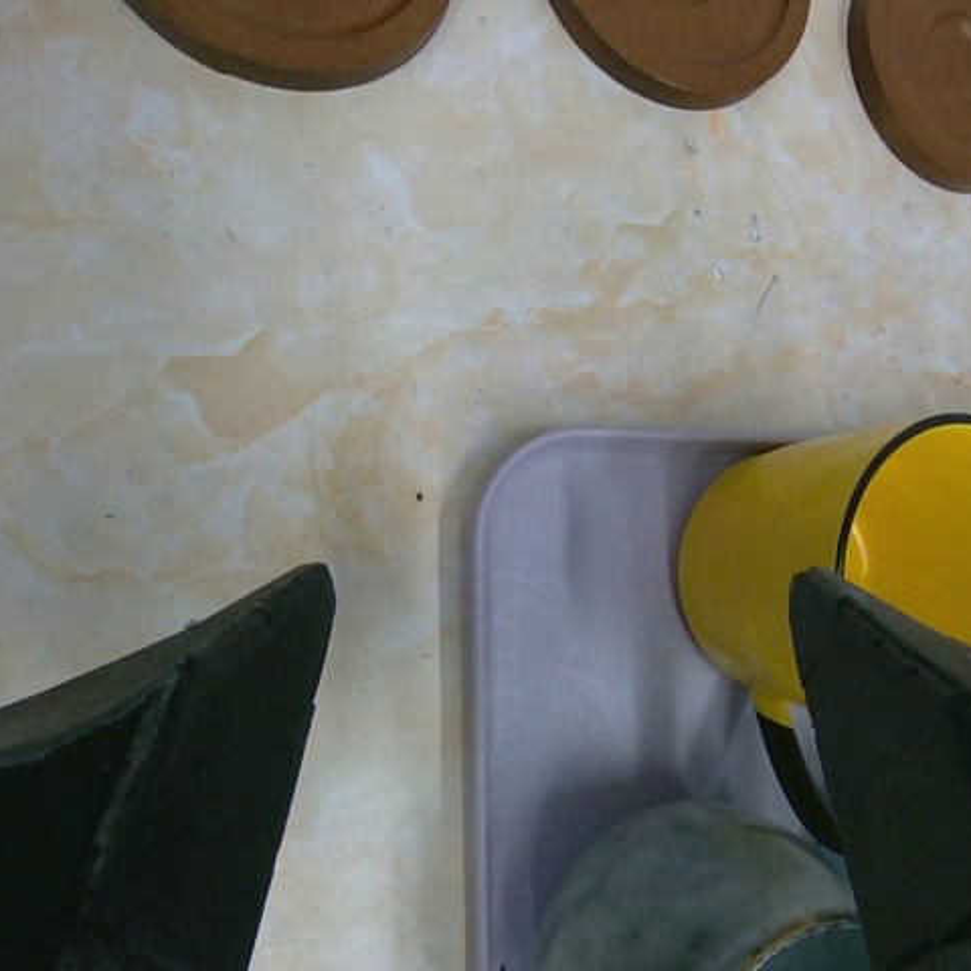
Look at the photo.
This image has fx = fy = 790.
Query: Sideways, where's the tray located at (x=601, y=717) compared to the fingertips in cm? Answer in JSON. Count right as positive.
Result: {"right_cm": 1.3}
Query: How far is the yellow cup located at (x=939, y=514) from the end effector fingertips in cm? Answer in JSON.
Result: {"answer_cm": 15.8}
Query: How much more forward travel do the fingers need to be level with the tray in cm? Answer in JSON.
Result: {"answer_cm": 2.6}
